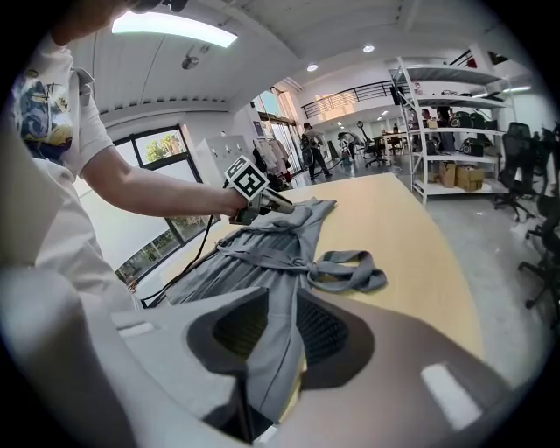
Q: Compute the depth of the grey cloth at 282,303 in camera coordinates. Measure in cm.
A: 20.8 centimetres
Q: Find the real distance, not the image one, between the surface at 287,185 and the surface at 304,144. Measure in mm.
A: 1276 millimetres
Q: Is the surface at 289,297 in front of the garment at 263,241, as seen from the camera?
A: Yes
